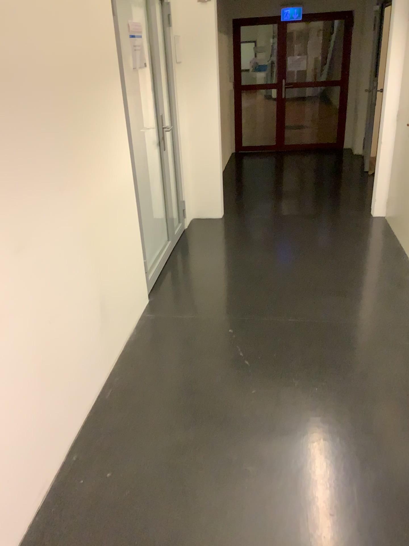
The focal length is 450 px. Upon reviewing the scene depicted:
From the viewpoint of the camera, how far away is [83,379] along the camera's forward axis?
7.14 feet

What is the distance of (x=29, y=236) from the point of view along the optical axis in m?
1.67

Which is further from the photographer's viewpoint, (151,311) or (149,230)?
(149,230)

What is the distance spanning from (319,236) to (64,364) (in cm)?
280

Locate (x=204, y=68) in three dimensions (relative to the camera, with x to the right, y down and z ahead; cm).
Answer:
(1, -182, 416)

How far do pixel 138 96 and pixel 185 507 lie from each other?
8.49 ft

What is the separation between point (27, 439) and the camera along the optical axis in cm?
168

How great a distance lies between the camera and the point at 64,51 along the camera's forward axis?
1896mm

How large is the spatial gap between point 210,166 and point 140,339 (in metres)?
2.37

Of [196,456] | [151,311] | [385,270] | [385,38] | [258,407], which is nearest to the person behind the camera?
[196,456]

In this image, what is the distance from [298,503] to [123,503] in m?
0.67

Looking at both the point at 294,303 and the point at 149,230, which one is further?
the point at 149,230

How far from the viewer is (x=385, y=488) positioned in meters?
1.74

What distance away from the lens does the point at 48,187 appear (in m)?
1.80

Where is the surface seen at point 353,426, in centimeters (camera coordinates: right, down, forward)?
(67, 71, 204)

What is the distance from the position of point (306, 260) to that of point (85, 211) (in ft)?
6.82

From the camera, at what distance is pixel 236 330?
110 inches

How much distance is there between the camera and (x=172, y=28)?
4.00 meters

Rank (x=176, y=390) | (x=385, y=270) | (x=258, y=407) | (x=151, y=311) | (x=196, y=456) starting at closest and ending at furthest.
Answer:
(x=196, y=456), (x=258, y=407), (x=176, y=390), (x=151, y=311), (x=385, y=270)

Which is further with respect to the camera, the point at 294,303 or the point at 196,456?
the point at 294,303

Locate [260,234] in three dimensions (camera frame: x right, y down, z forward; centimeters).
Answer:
(53, -30, 424)

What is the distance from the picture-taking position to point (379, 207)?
4.38 meters

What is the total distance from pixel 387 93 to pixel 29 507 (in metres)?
4.03
